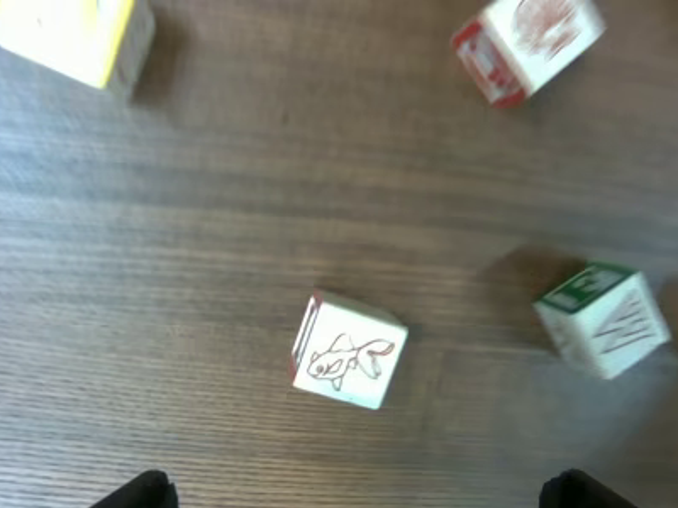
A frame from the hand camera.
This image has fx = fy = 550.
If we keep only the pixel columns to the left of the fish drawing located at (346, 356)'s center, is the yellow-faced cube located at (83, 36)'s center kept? yes
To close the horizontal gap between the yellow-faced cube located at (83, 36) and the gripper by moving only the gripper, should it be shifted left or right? left
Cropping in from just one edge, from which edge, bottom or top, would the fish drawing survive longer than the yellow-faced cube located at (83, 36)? top
